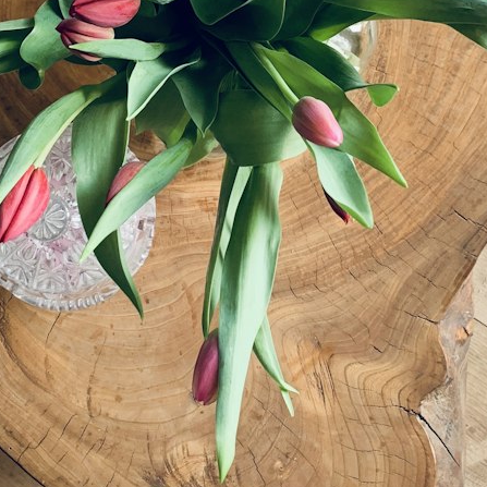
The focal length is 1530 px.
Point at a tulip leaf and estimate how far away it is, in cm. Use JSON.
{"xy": [245, 300], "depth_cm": 84.2}
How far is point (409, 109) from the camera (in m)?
1.144
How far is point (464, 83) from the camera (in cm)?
114.8
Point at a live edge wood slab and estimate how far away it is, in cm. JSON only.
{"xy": [343, 294], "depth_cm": 112.8}
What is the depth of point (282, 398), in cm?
110.0
